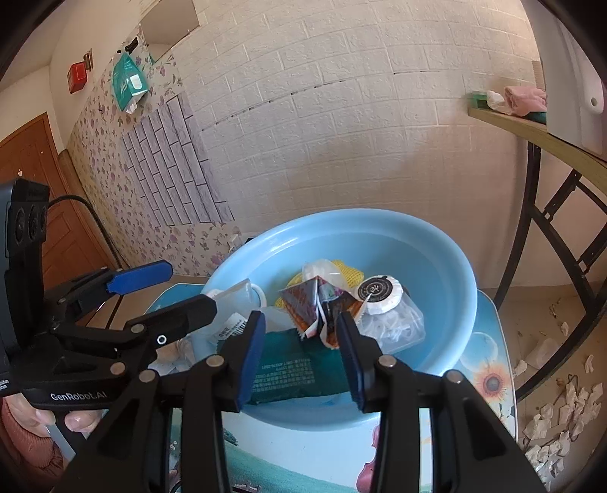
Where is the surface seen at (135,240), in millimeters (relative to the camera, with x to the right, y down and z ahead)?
(-1244, -117, 1416)

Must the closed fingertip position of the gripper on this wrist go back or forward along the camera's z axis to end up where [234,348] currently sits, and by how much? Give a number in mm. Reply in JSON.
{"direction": "back", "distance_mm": 42}

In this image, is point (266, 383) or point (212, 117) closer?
point (266, 383)

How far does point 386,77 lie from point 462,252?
1.786 ft

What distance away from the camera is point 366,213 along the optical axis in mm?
279

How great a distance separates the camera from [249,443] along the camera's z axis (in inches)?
6.51

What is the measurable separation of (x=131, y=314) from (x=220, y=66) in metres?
1.665

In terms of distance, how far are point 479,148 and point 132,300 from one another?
2.235 meters

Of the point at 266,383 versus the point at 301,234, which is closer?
the point at 266,383

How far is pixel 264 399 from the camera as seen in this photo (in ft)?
0.366

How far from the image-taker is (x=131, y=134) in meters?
0.815

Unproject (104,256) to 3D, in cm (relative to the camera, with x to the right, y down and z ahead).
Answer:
(-190.3, 0.7, 165.0)

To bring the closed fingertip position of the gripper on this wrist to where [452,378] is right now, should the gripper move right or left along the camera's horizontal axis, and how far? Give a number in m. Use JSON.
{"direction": "right", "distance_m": 0.053}

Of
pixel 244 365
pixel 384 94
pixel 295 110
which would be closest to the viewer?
pixel 244 365

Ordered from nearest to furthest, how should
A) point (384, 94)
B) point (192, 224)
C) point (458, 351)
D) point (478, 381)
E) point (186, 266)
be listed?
point (458, 351) → point (478, 381) → point (384, 94) → point (192, 224) → point (186, 266)

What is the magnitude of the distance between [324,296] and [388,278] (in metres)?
0.068

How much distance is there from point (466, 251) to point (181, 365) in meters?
0.857

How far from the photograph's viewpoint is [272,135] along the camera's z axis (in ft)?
2.177

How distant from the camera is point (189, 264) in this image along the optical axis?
1307mm

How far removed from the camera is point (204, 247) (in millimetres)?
1142

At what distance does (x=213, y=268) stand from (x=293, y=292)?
118.5cm

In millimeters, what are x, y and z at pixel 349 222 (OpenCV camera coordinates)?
(61, -43, 290)

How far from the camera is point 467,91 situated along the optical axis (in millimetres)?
375

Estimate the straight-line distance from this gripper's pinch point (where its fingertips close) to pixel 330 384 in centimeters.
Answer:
4.1

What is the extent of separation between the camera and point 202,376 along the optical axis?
67 millimetres

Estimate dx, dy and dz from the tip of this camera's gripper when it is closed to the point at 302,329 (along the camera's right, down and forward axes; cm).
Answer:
(-0.1, 0.9, 0.8)

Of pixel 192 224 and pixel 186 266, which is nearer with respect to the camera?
pixel 192 224
